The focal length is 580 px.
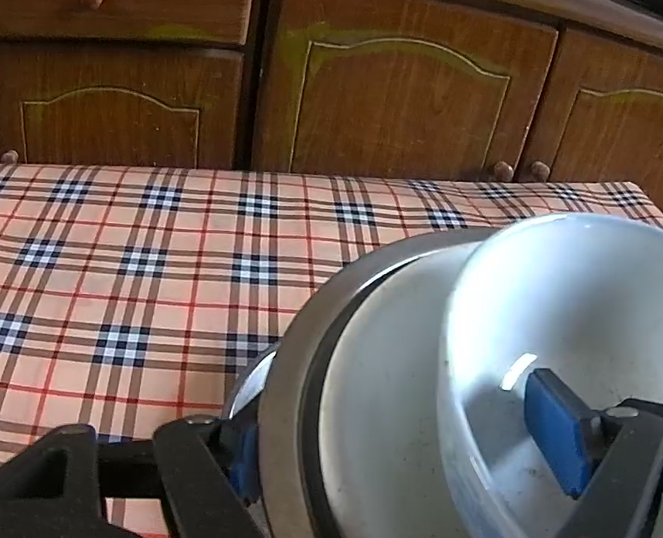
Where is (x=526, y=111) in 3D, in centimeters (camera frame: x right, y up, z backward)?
(26.4, 21.7, -73.4)

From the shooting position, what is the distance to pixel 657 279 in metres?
0.15

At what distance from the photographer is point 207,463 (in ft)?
0.28

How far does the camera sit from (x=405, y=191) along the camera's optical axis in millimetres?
653

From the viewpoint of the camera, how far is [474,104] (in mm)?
729

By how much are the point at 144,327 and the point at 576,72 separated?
631 mm

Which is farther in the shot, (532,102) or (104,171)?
(532,102)

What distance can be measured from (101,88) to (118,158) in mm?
106

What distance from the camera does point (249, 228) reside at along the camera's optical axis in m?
0.55

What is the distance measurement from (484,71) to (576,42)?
13.6 cm

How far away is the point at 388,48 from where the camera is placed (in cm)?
68.1

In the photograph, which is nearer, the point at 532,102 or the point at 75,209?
the point at 75,209

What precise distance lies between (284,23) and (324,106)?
123 mm

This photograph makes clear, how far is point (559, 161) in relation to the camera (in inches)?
30.74

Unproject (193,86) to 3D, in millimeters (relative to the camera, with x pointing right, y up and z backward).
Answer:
(-185, 235, -708)

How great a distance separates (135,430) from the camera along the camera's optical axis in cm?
35.4

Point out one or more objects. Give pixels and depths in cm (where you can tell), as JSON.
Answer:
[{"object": "white plate", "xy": [387, 418]}, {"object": "chipped white bowl", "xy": [642, 333], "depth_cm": 15.6}, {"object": "plaid tablecloth table", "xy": [55, 287], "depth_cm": 44.1}, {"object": "steel dish", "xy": [294, 372]}]

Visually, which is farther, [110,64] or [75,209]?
[110,64]
